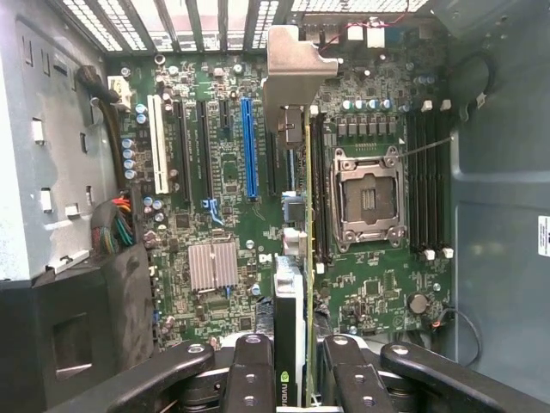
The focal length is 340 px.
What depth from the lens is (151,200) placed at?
1.007ft

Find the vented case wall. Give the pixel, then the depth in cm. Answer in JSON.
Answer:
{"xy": [167, 22], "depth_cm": 24.4}

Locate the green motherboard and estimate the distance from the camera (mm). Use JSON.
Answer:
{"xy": [223, 198], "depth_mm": 322}

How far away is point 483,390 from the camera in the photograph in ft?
0.259

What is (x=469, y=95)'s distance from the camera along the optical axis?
315 millimetres

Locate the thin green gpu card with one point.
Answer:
(308, 214)

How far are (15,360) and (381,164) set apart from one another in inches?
12.42

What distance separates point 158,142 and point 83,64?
8.0cm

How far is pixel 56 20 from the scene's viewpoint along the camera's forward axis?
0.215 meters

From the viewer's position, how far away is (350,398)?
0.244 feet

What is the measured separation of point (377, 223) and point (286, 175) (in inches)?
4.10

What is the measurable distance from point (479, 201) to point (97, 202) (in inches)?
13.17

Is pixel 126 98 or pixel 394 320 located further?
pixel 394 320

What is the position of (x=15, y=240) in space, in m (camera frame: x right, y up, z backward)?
(-0.128, -0.015, -0.165)

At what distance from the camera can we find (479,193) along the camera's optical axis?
31.5cm

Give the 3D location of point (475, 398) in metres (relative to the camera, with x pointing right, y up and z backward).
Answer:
(0.046, -0.043, -0.077)

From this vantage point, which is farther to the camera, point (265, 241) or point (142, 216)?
point (265, 241)

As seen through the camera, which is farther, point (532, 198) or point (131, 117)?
point (131, 117)

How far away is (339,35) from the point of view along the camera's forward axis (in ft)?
1.002

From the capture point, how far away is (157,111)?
297 millimetres
